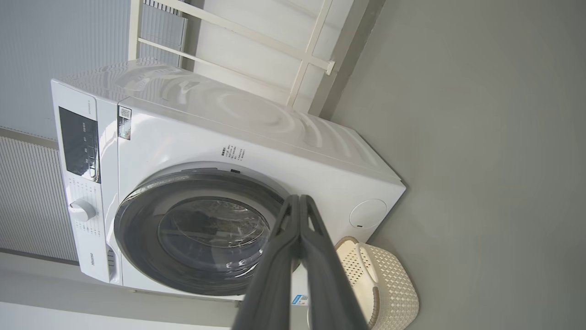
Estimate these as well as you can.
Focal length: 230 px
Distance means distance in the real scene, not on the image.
spatial distance pixel <308, 38> to pixel <462, 212> = 101 cm
line length pixel <196, 128> to pixel <411, 90> = 63 cm
relative depth pixel <308, 38> wrt pixel <439, 115> = 55 cm
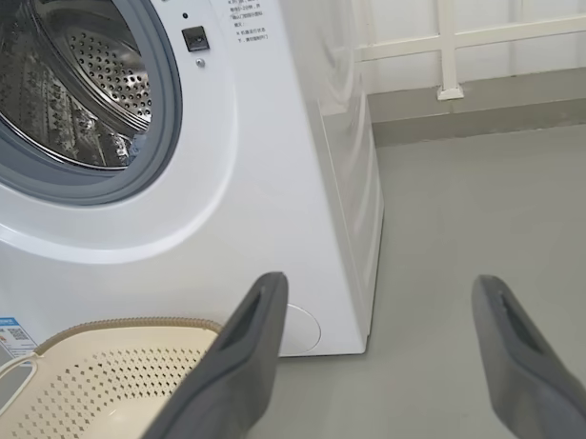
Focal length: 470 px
spatial distance pixel <125, 49> to pixel <161, 231> = 35 cm
line length pixel <81, 190> to pixel <498, 194> = 74 cm
relative depth pixel <520, 26> wrt pixel <161, 231> = 45 cm
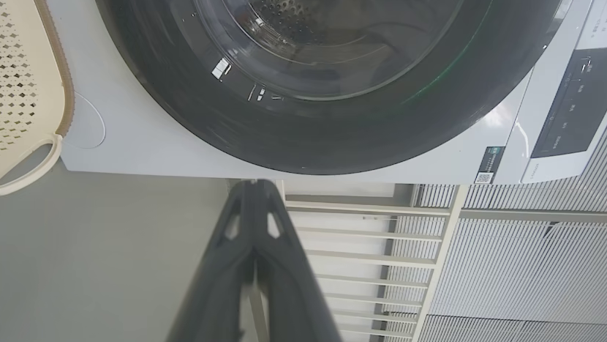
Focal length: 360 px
spatial distance pixel <122, 87> to pixel <316, 105> = 26 cm
line length pixel <441, 41> to pixel <110, 228> = 71 cm
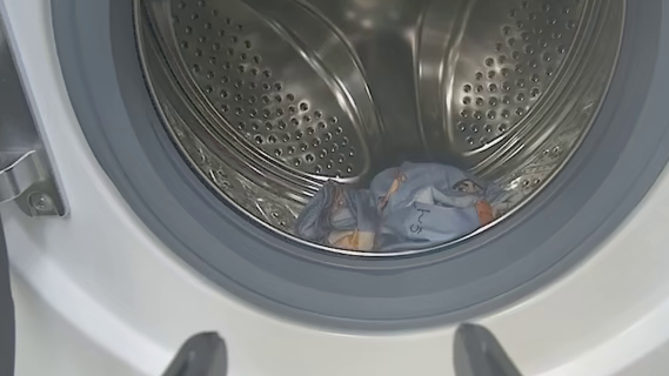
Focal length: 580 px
spatial distance pixel <572, 317> to pixel <454, 233> = 10 cm
line length pixel <631, 175> to pixel <457, 209> = 13 cm
